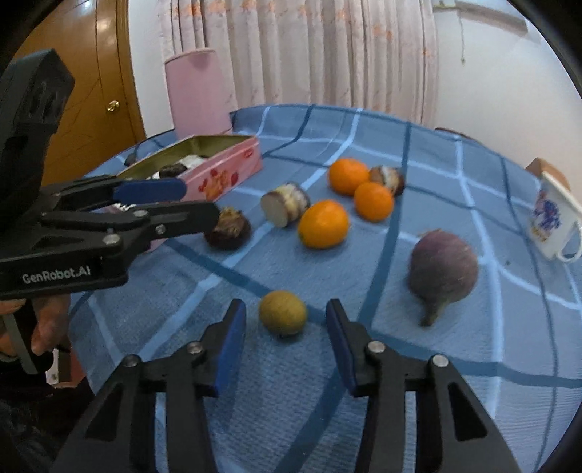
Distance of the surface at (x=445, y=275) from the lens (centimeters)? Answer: About 10 centimeters.
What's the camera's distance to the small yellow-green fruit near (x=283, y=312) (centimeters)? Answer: About 11 centimeters.
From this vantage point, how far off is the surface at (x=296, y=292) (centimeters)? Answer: About 15 centimeters.
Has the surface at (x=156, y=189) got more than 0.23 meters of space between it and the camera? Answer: No.
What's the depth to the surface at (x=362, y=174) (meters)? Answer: About 0.21 meters.
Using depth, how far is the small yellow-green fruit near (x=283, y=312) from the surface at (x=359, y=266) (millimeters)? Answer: About 76 millimeters.
